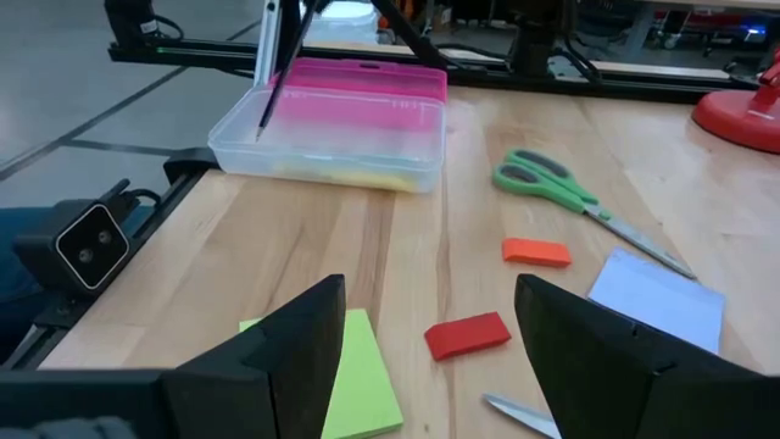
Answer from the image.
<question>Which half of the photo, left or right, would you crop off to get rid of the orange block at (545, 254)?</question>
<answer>Right</answer>
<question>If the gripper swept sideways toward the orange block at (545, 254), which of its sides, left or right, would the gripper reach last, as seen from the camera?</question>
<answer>Right</answer>
